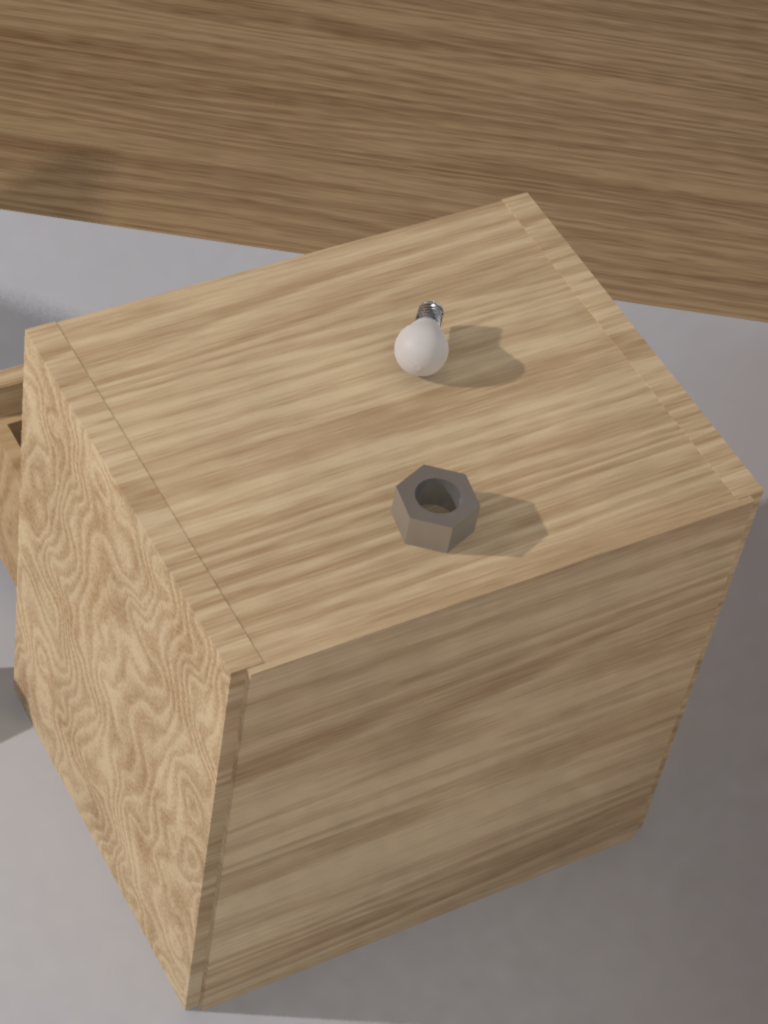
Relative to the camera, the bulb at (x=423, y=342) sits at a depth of 113.1 cm.
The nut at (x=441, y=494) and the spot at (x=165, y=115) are 181.0 cm apart.
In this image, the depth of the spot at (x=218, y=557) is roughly 106.3 cm.
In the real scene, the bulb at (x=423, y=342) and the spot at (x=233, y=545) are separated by 13.6 cm, point to point.
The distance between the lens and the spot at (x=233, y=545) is 106.9 cm.
